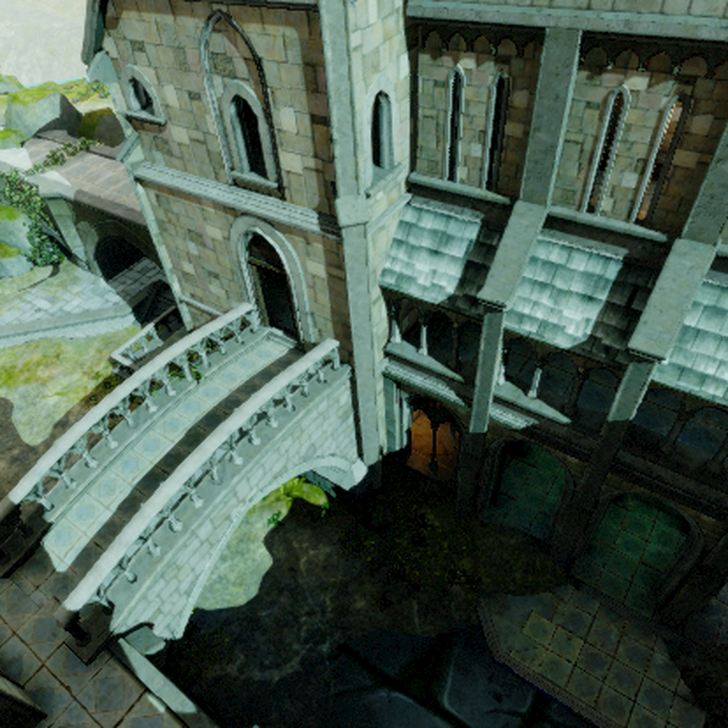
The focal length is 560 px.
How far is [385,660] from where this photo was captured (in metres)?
16.7

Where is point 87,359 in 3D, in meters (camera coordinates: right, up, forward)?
(-13.10, 0.19, 25.60)

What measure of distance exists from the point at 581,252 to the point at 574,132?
98.9 inches

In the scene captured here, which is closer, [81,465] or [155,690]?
[155,690]

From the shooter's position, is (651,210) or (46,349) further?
(46,349)

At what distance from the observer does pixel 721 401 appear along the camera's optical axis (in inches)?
457

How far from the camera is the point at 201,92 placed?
502 inches

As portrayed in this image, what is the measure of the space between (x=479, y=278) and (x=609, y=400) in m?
5.48

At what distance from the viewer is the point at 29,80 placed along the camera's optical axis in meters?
74.1

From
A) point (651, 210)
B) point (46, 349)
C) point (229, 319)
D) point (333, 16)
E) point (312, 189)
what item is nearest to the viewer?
point (333, 16)

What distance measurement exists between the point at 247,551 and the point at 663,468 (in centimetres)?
1281

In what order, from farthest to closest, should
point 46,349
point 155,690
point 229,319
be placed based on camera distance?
point 46,349 → point 229,319 → point 155,690

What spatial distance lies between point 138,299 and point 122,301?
825mm

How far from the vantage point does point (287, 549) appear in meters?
18.9

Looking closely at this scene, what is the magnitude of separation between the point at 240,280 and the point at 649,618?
1545 cm

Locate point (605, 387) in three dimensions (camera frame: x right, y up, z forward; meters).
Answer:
(6.69, -0.69, 16.29)

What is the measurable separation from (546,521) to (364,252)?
11669 millimetres

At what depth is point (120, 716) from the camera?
10.1m

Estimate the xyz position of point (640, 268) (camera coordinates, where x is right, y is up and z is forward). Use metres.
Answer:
(5.68, 1.96, 12.18)

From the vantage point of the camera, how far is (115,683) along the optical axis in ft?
34.5

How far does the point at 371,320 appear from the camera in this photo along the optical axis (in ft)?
47.2

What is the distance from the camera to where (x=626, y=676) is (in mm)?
16033
